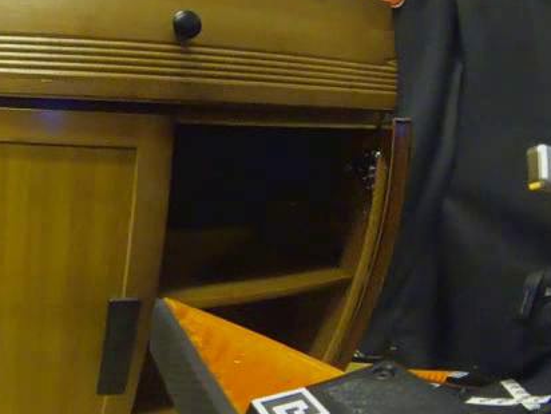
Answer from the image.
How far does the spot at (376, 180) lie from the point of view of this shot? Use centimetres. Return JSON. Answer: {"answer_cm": 51.9}
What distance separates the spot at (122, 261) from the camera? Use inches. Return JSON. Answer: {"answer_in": 15.6}
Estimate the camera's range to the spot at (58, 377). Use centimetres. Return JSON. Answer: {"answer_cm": 41.6}
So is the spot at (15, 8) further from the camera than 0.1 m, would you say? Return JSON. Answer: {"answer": true}
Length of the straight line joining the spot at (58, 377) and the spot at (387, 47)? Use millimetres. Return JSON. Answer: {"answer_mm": 565}
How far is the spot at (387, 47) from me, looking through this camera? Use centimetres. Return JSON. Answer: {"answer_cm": 48.6}
